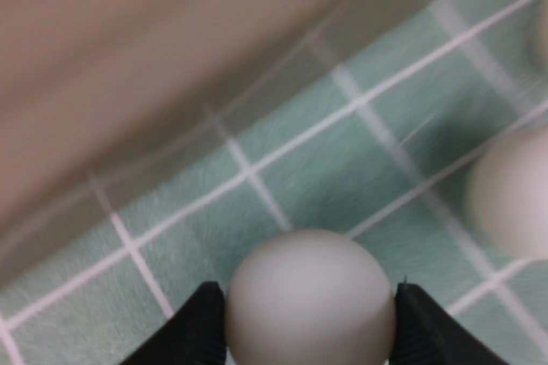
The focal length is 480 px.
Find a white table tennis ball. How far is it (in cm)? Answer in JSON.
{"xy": [541, 186], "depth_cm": 13.2}
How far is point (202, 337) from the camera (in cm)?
9.1
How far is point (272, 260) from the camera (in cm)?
11.2
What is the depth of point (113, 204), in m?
0.160
